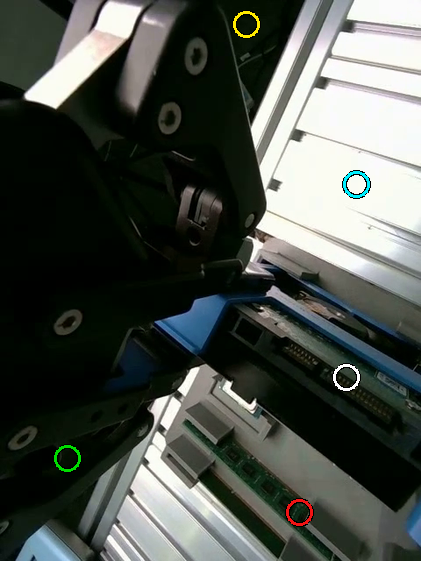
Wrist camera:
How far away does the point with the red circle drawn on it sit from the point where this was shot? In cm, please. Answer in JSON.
{"value_cm": 23.4}
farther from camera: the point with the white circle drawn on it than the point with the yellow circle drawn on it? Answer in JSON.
{"value": false}
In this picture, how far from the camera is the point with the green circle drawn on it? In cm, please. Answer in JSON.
{"value_cm": 9.8}
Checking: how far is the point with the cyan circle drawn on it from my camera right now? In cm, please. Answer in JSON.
{"value_cm": 24.0}
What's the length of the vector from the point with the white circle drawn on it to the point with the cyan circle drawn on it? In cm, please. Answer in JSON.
{"value_cm": 17.1}
